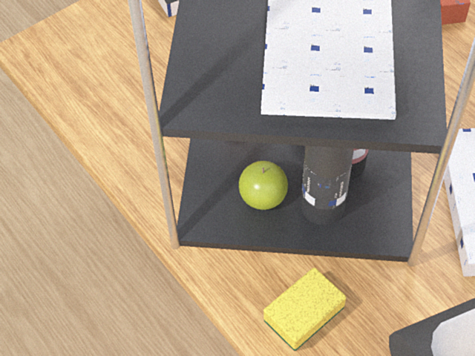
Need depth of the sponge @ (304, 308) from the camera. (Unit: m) 1.086
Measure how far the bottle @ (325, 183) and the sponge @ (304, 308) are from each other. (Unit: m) 0.160
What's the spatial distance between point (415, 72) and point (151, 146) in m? 0.441
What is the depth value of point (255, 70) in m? 1.000
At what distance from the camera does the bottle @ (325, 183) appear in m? 1.089
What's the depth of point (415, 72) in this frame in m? 0.993
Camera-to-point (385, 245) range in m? 1.155
